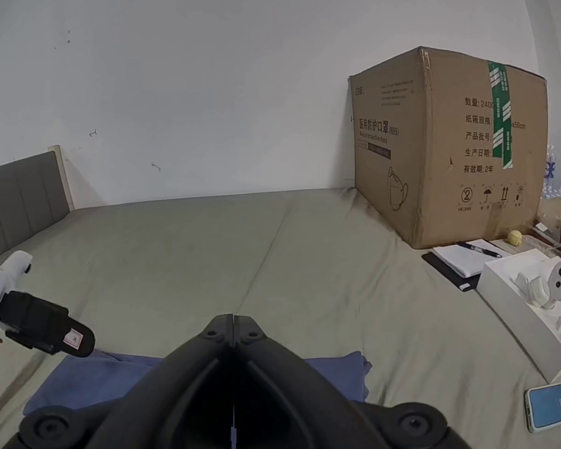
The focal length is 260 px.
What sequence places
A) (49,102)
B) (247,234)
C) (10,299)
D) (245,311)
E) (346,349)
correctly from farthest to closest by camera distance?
1. (49,102)
2. (247,234)
3. (245,311)
4. (346,349)
5. (10,299)

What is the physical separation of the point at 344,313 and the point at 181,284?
0.345 m

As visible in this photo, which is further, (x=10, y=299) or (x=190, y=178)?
(x=190, y=178)

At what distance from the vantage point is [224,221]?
87.6 centimetres

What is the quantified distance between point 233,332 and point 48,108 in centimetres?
164.0

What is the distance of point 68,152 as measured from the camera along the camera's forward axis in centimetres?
105.9

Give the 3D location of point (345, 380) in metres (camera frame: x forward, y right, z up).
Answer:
(0.325, 0.099, -0.216)

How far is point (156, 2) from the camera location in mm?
818

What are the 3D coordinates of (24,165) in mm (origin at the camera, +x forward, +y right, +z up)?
(783, -1159, 257)

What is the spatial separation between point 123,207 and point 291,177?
82.4 cm

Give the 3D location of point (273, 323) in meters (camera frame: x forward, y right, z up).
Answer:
(0.438, -0.009, -0.171)

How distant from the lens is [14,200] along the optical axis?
2.391ft

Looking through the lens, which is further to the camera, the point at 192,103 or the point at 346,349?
the point at 192,103

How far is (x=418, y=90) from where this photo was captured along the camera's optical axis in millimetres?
525

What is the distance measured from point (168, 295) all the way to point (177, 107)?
34.99 inches

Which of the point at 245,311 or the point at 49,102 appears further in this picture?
the point at 49,102

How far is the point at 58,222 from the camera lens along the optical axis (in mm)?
966

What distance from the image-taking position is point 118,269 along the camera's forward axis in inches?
23.33

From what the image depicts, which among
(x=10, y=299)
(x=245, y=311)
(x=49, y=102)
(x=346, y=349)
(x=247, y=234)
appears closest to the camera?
(x=10, y=299)

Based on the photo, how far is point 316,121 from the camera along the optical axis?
1.098 m

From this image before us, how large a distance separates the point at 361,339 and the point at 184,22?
129.5 cm

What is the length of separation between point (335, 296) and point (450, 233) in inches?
15.64

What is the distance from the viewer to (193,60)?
95.6 centimetres
